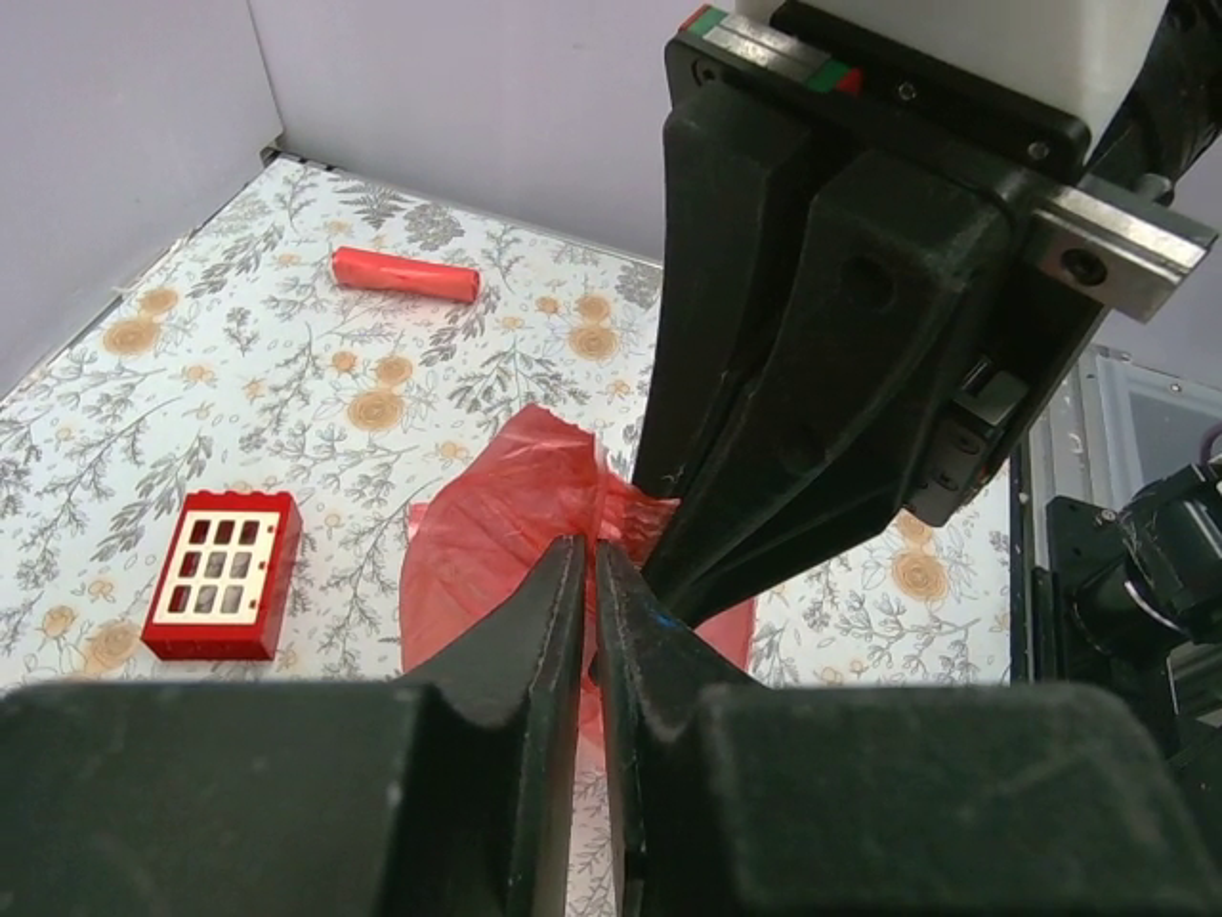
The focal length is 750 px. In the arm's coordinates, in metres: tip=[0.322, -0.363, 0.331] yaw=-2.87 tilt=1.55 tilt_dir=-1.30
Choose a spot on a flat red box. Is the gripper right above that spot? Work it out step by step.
Flat red box: pixel (226, 574)
Going straight down, the gripper lands at: (589, 556)
Offset right in the image ≈ -0.187 m
Offset up in the image ≈ 0.137 m (as if seen from straight overhead; perspective puts the point's pixel below the landing spot)
Image right, in the arm's axes = (cos(yaw), sin(yaw)) = (cos(-2.87), sin(-2.87)) = (-0.963, -0.268)
Image up, in the arm's axes = (-sin(yaw), cos(yaw)) = (0.268, -0.963)
Move = offset right × image right + offset up × image up = -0.187 × (-0.963, -0.268) + 0.137 × (0.268, -0.963) = (0.217, -0.082) m
New position = tip + move = (0.322, -0.363) + (0.217, -0.082) = (0.539, -0.445) m
Distance to move = √(0.217² + (-0.082)²) = 0.232 m
Lined up (within 0.02 m)? 0.232 ≥ 0.02, so no
